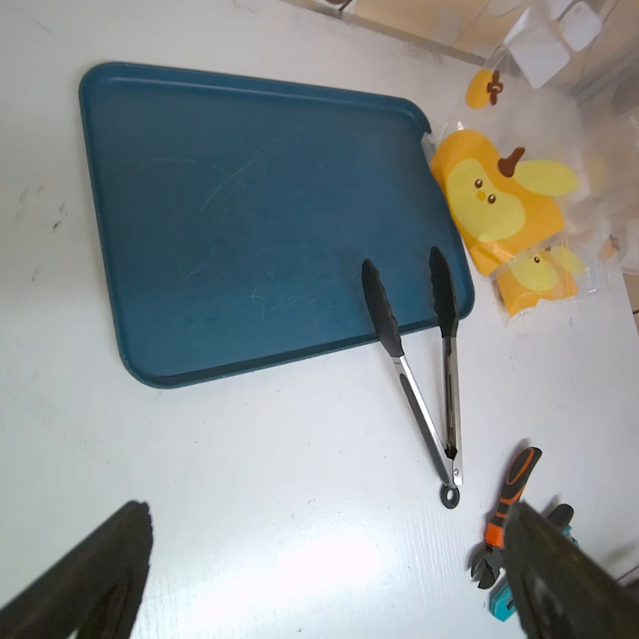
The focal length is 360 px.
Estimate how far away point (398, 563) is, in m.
0.34
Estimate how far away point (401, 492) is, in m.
0.35
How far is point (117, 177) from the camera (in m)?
0.30
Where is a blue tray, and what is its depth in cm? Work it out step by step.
Pixel: (260, 182)
Endpoints: (255, 79), (302, 358)
Size in pixels = √((302 − 255)² + (358 − 79)²) = 283 px
Actual size ≈ 27.2 cm
Depth = focal length × actual size / size in pixels = 360 × 27.2 / 283 = 34.6 cm
